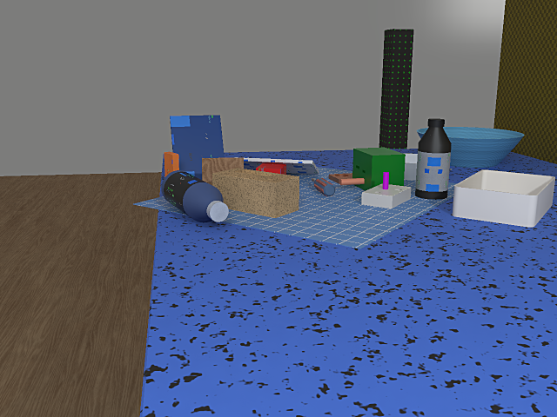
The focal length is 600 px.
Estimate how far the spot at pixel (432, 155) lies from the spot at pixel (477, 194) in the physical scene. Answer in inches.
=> 6.0 inches
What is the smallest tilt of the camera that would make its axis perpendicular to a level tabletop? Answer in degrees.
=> 76 deg
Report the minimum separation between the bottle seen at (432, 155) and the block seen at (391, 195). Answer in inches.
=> 0.8 inches
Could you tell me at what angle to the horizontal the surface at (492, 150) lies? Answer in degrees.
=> 55 deg
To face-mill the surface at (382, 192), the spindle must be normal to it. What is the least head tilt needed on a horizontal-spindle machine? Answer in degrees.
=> 83 deg
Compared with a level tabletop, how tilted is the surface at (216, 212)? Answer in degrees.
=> 90 deg
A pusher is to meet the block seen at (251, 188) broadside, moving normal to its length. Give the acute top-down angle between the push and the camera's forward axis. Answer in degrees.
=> 36 deg
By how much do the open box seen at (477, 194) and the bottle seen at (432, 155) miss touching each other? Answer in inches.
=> 1.8 inches
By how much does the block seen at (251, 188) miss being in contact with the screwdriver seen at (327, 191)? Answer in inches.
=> 4.4 inches
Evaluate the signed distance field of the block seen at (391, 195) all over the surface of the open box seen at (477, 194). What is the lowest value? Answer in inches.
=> 3.9 inches
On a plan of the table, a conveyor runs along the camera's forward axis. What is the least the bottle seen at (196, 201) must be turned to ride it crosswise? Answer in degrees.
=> 63 deg
